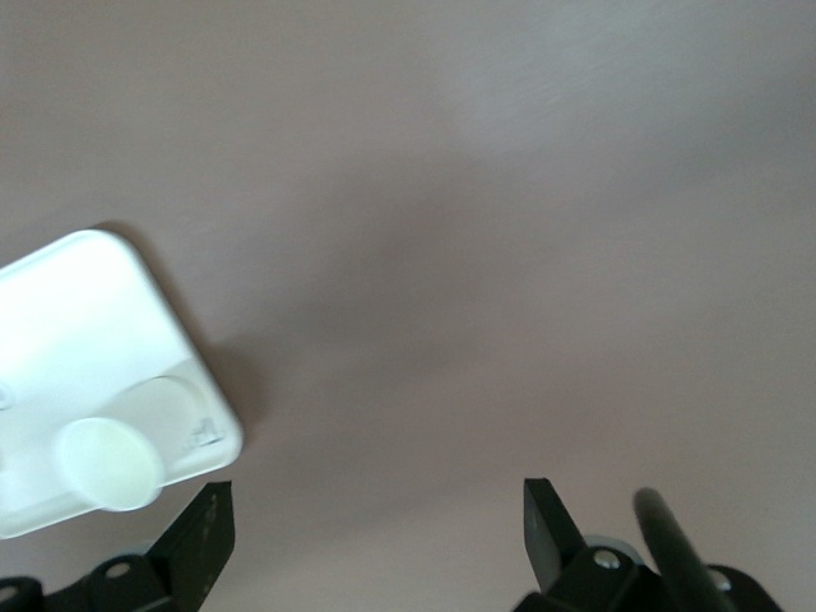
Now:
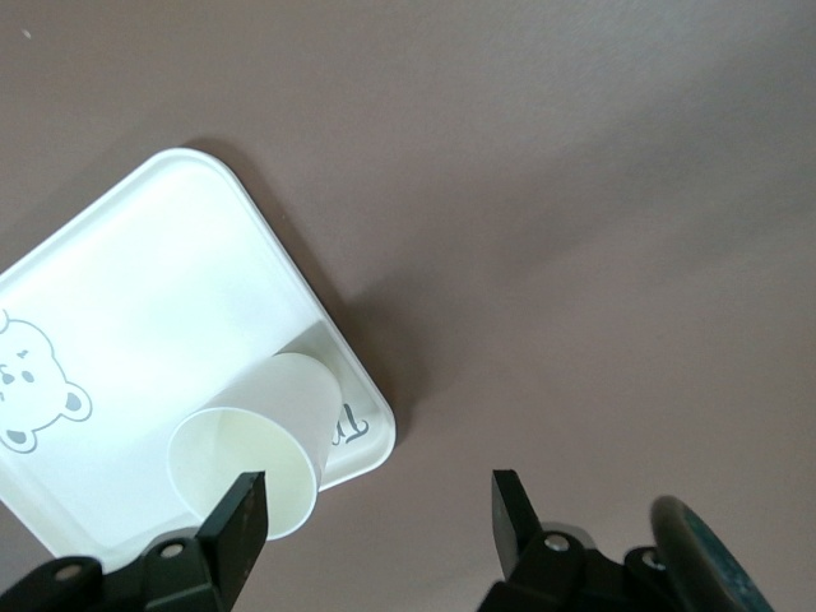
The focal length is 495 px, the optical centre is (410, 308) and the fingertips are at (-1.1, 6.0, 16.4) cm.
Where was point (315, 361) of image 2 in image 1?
[183, 386]
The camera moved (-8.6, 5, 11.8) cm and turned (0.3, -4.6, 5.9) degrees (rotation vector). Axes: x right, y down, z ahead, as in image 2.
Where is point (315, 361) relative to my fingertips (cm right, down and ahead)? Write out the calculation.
Match in image 1: (183, 386)
Lens distortion: small
Corrected for the turn = (183, 386) rotated by (-0.3, 4.6, -5.9) degrees = (238, 406)
Parallax in x = 238 - 315 = -77 px
Pixels from centre = 238 - 410 = -172 px
Depth = (focal length * move right - pixels from centre * move ahead) / parallax = (495 * (-8.6) - (-172) * 11.8) / (-77) = (-4257 - (-2029.6)) / (-77) = -2227.4 / (-77) = 28.9 cm
Right of the camera = (x - centre x) * depth / focal length = (315 - 410) * 28.9 / 495 = -5.5 cm
Down from the camera = (y - centre y) * depth / focal length = (361 - 308) * 28.9 / 495 = 3.1 cm
Offset = (right, down, depth) - fingertips = (-5.5, 3.1, 28.9) - (-1.1, 6.0, 16.4) = (-4.4, -2.9, 12.5) cm
Is that point where the fingertips would close? no
